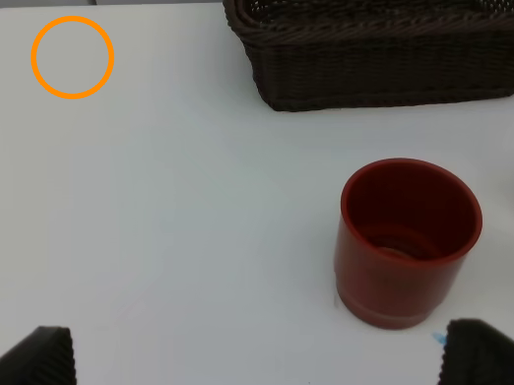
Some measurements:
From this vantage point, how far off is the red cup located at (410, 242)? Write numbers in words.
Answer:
Four hundred forty-six millimetres.
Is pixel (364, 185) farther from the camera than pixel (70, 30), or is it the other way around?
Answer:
Pixel (70, 30).
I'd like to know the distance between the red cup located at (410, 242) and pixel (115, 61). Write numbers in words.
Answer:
Three hundred forty-five millimetres.
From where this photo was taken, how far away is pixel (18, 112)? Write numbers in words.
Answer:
Five hundred forty-seven millimetres.
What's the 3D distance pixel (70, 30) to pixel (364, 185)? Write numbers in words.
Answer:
Three hundred ninety-two millimetres.
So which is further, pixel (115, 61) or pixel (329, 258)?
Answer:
Pixel (115, 61).
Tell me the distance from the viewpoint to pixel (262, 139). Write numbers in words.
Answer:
Five hundred thirty-eight millimetres.
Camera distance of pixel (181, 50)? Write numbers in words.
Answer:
Six hundred eighteen millimetres.
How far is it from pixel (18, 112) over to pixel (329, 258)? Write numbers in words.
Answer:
Three hundred thirteen millimetres.
